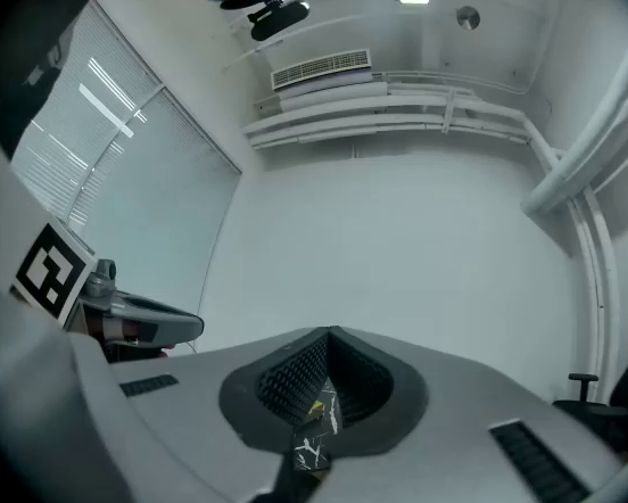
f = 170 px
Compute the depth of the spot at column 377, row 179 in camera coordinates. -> 1.461 m
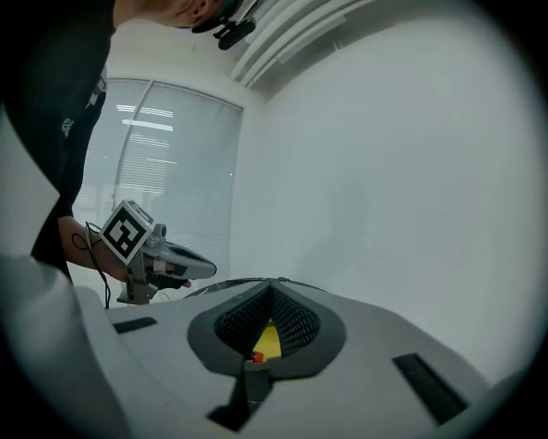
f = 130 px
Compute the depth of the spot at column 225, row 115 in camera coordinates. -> 1.168 m
